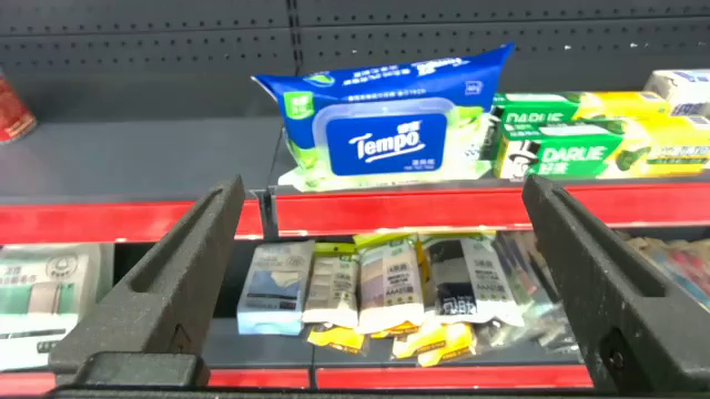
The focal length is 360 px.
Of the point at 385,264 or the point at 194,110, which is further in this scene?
the point at 385,264

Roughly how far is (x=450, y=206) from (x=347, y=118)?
0.408ft

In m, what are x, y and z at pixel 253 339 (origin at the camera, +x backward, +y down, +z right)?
(-0.679, 0.263, -0.181)

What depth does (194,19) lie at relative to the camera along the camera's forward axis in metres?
0.544

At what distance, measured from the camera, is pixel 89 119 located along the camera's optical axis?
471mm

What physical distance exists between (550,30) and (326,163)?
1.507 ft

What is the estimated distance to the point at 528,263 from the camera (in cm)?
70.5

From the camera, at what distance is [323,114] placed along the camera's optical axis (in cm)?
27.6

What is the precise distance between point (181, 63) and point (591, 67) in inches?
24.68

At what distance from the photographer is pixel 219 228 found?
116 mm

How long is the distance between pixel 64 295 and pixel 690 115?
0.943m

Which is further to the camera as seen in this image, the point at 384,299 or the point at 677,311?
the point at 384,299

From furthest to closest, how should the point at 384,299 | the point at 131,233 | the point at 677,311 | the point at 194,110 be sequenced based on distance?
the point at 384,299 → the point at 194,110 → the point at 131,233 → the point at 677,311

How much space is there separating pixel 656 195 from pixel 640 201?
0.044 feet

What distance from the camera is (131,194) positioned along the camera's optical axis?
34.0 cm

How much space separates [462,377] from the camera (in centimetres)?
62.6

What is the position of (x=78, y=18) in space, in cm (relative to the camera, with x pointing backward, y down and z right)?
(-55.1, -27.2, -41.1)

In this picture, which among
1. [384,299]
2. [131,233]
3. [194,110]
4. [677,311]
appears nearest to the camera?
[677,311]

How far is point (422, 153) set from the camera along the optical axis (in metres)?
0.297

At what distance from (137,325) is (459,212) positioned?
28.9 centimetres

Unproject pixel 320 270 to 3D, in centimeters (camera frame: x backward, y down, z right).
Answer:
(-74.3, 14.7, -6.3)

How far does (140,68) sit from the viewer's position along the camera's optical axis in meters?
0.591

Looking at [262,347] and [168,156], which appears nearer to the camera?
[168,156]
